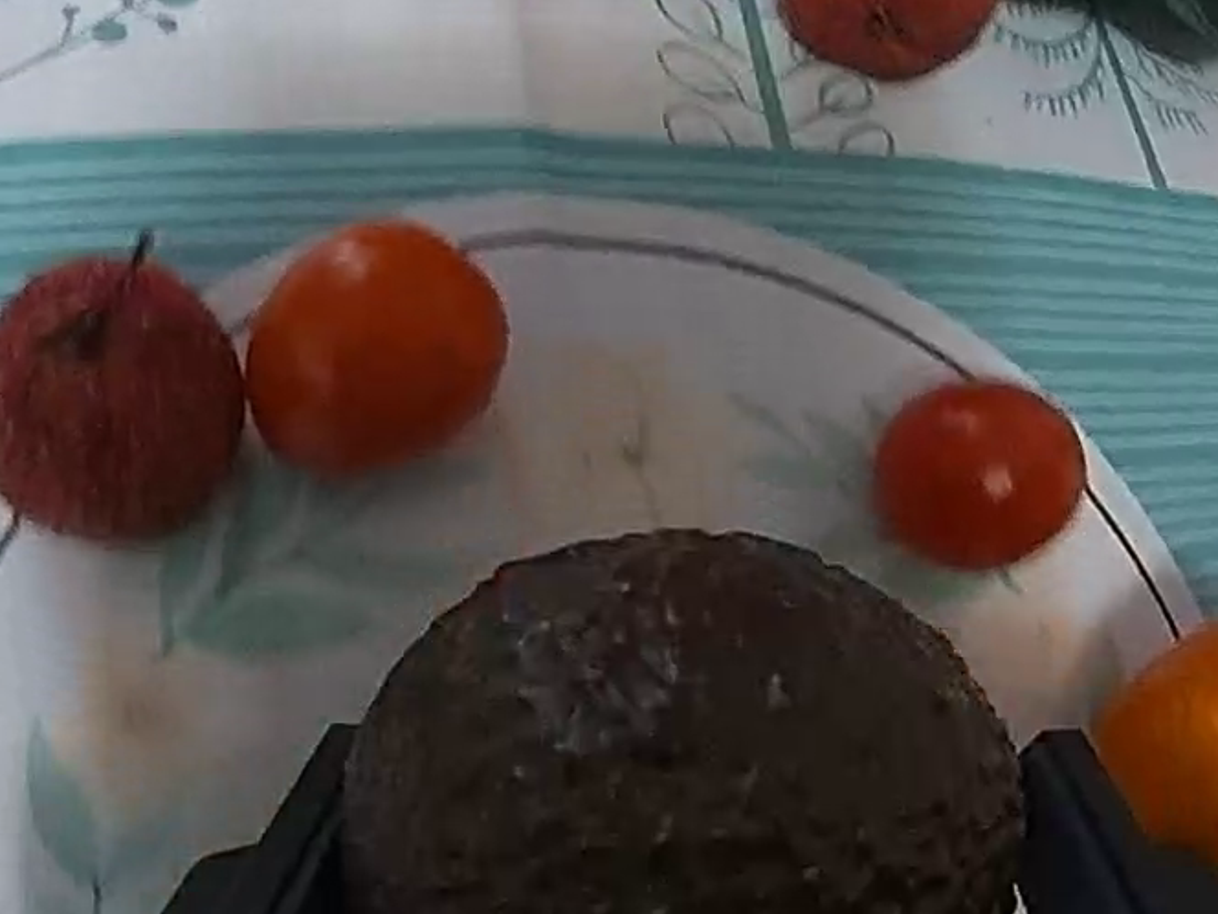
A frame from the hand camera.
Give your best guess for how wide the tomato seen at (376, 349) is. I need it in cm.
3.0 cm.
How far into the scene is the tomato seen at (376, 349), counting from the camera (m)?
0.119 m.
